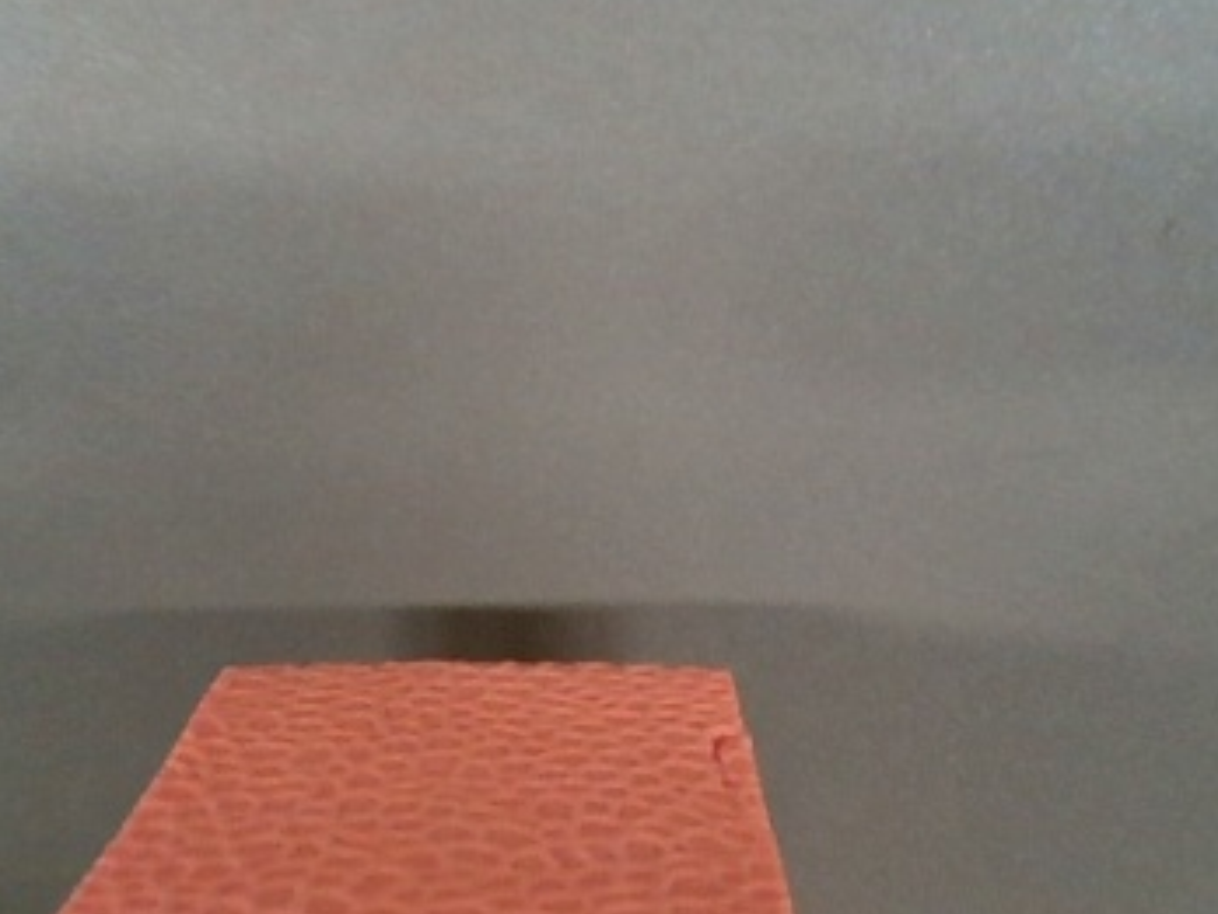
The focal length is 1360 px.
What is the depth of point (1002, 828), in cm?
20.2
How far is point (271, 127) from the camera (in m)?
0.175
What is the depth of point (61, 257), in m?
0.180
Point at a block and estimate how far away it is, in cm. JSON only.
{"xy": [432, 880], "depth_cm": 11.6}
